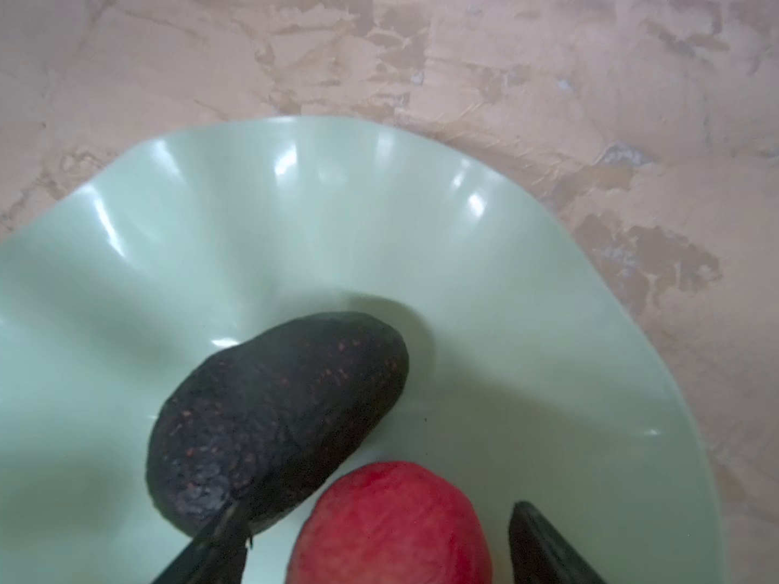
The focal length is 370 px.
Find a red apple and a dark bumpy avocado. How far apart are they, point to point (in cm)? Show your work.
Red apple: pixel (389, 572), depth ≈ 9.2 cm
Dark bumpy avocado: pixel (277, 407), depth ≈ 11.1 cm
Difference across the image ≈ 4.8 cm
Depth difference = 11.1 - 9.2 = 1.9 cm
Total distance = √(difference across the image² + depth difference²) = √(4.8² + 1.9²) = 5.2 cm
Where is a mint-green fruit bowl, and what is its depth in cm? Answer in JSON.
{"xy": [241, 226], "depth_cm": 14.0}
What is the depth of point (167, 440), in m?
0.11
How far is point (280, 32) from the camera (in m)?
0.22
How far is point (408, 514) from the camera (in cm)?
10.1
